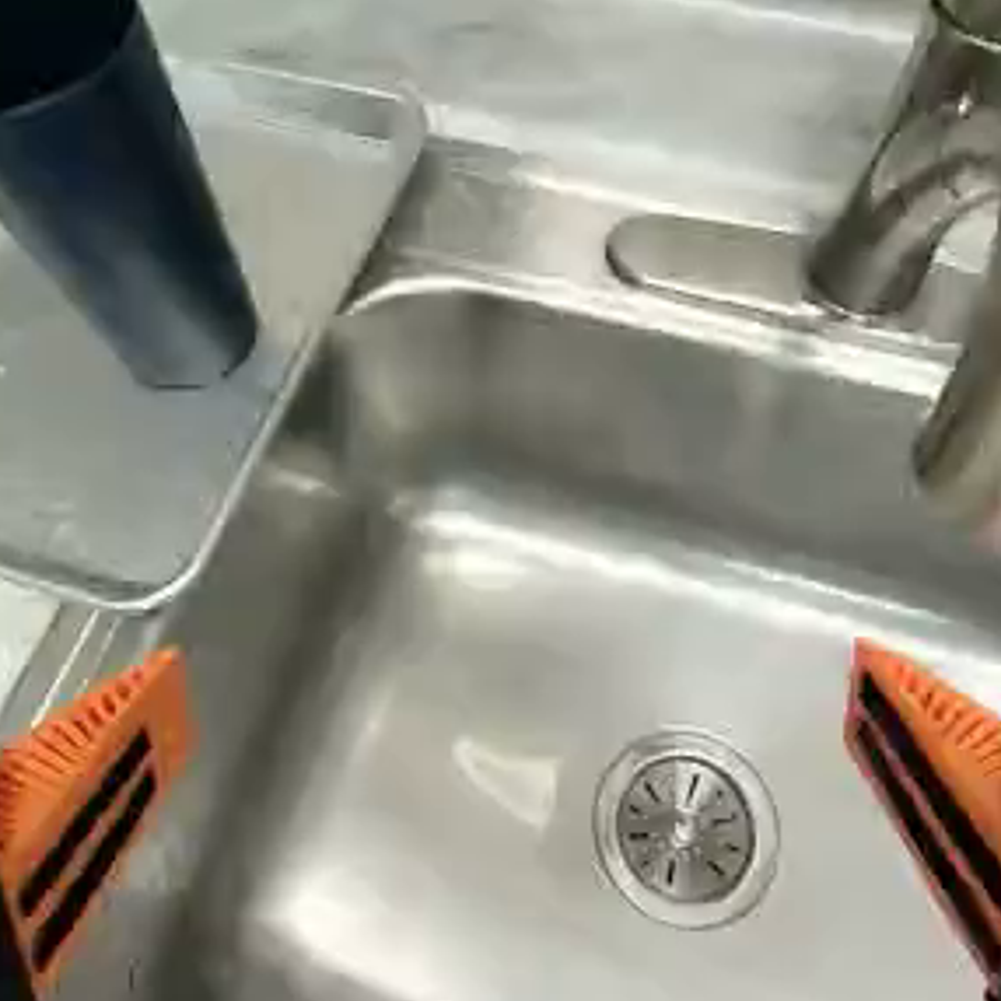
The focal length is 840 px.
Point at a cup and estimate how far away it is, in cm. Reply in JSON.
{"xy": [26, 64], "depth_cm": 32.4}
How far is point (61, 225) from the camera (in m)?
0.309
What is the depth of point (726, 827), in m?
0.531
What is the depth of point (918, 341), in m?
0.419
